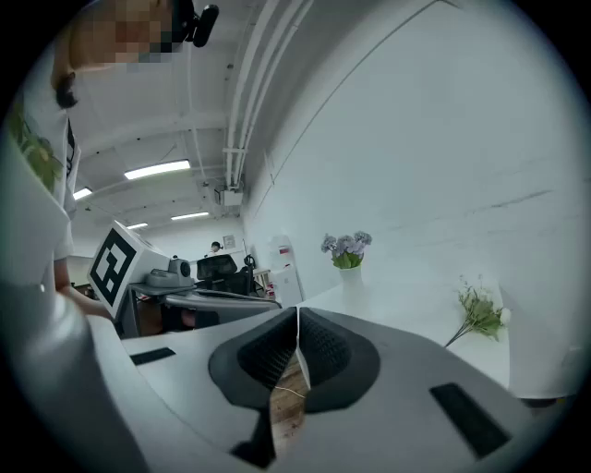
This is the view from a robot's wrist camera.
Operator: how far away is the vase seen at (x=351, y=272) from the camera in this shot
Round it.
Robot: About 45 centimeters from the camera.
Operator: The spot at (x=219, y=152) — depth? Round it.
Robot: Somewhere near 281 centimeters.
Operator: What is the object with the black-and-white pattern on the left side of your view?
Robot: A cube-like block with a square marker
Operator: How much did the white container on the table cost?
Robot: I can't tell its price from a photo.
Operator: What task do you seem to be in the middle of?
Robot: Arranging flowers
